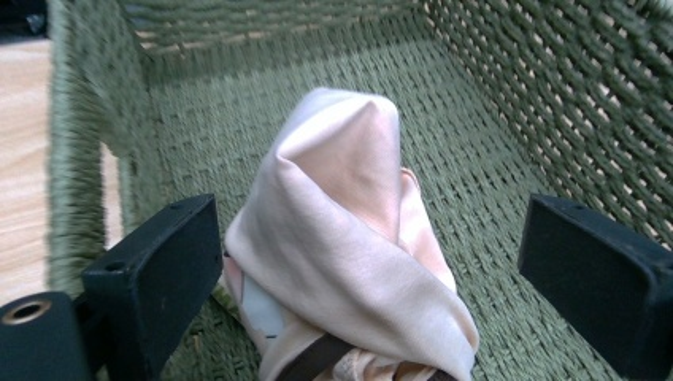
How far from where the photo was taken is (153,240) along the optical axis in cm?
6.8

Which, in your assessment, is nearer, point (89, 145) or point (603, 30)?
point (89, 145)

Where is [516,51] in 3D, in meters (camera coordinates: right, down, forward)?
(0.125, -0.097, 0.238)

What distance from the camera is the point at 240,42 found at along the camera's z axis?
287 millimetres

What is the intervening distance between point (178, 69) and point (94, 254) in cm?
21.6

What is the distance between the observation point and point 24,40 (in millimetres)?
292

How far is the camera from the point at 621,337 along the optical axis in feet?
0.219

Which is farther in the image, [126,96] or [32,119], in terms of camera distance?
[32,119]

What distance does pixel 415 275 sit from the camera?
0.380 ft

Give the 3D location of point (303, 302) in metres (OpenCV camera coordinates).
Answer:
(-0.012, 0.039, 0.121)

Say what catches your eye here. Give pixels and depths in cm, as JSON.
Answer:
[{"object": "basket floor", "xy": [492, 183], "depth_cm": 24.0}, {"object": "cloth", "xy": [349, 238], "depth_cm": 10.6}]

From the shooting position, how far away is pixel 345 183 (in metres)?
0.128

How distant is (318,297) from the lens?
117mm

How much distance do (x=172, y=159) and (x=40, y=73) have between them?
5.57 inches

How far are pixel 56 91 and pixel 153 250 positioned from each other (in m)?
0.081

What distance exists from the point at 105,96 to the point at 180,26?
0.145m

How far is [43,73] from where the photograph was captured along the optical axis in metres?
0.266

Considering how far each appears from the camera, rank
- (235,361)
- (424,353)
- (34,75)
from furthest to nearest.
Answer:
(34,75), (235,361), (424,353)
